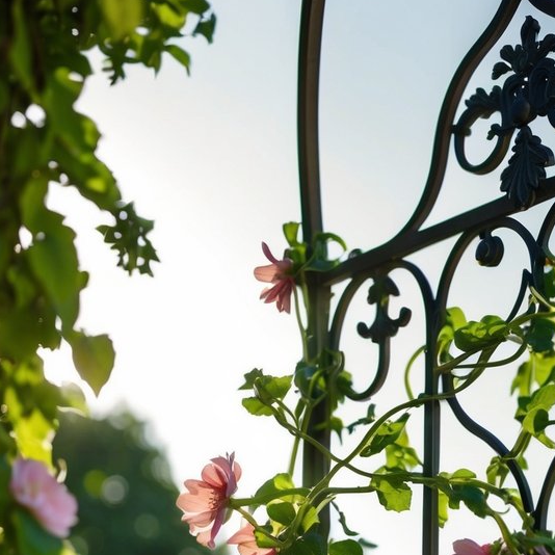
open gripper how much for the metal scroll curl located at (378, 319) in centimetres? 7 cm.
how far is the iron leaf motif ornament located at (528, 105) from the metal scroll curl located at (378, 319) in real life
Give it in centimetres. 21 cm.
Along whichever side is longest, how long is the metal scroll curl located at (378, 319) in centimetres? 11 cm.
The iron leaf motif ornament located at (528, 105) is how far from the camera in centimetres? 119 cm.
